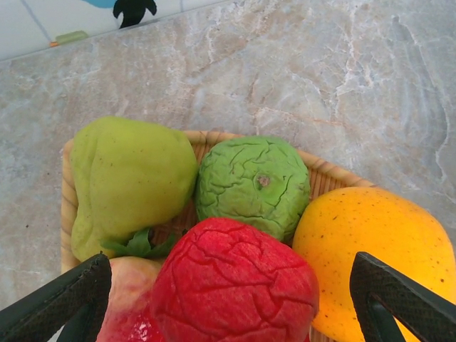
Turn this picture upside down. Is the yellow-green fruit at column 135, row 167 then on the left or right of the mottled red fruit at column 231, row 284?
[A] right
[B] left
Answer: A
For someone standing behind the camera and facing the same way, is the yellow-green fruit at column 135, row 167 to their left or right of the mottled red fruit at column 231, row 284?
[A] left
[B] right
Answer: A
